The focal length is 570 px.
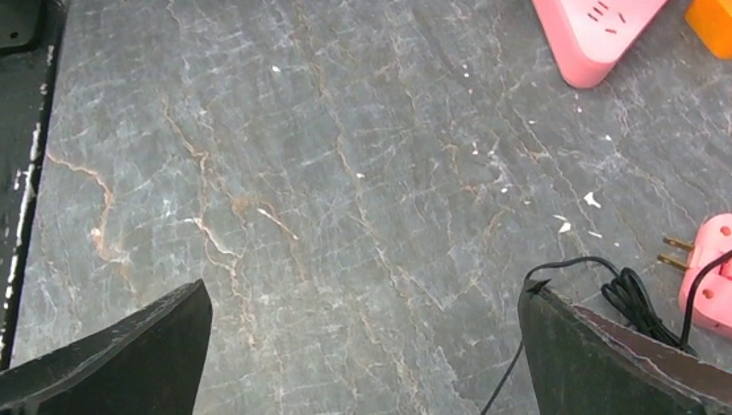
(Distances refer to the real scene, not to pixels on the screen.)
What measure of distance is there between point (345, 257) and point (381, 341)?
0.179ft

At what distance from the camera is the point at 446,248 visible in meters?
0.335

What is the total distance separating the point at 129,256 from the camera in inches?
13.71

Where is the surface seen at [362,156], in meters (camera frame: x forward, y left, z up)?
(0.367, 0.002, 0.033)

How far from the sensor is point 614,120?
364mm

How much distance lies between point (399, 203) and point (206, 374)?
0.150 m

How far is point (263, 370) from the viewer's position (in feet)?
1.023

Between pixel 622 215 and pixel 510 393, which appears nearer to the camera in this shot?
pixel 510 393

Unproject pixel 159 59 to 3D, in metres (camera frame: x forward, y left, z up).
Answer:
(0.415, 0.149, 0.106)

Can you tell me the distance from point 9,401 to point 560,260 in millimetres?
299

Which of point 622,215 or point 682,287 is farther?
point 622,215

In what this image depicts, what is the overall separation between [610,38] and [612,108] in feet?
0.144

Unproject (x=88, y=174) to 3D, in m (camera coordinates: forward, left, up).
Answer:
(0.377, 0.183, 0.021)

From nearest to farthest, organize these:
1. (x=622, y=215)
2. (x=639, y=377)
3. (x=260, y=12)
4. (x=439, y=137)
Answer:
(x=639, y=377) < (x=622, y=215) < (x=439, y=137) < (x=260, y=12)

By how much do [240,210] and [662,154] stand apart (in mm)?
265

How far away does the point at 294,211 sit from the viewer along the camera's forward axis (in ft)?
1.160

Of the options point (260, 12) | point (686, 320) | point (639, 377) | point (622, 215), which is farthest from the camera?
point (260, 12)

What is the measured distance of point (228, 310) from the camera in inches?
12.95

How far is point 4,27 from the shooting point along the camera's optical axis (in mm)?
426

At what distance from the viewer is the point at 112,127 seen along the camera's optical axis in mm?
392

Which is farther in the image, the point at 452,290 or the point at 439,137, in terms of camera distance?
the point at 439,137

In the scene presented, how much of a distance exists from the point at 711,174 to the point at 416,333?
205 mm

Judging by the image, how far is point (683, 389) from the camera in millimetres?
77
